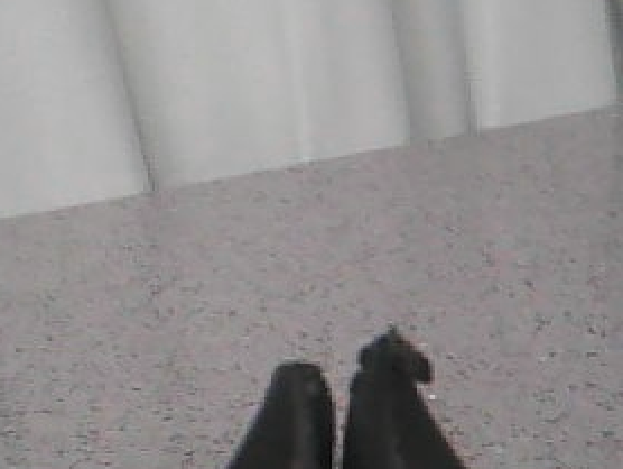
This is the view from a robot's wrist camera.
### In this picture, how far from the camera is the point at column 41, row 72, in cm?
60.0 centimeters

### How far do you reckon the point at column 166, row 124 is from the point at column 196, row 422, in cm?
25.4 centimeters

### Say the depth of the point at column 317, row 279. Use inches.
20.7 inches

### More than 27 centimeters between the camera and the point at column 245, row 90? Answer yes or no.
yes

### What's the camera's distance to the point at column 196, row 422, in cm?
43.7 centimeters

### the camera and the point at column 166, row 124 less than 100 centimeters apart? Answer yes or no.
yes

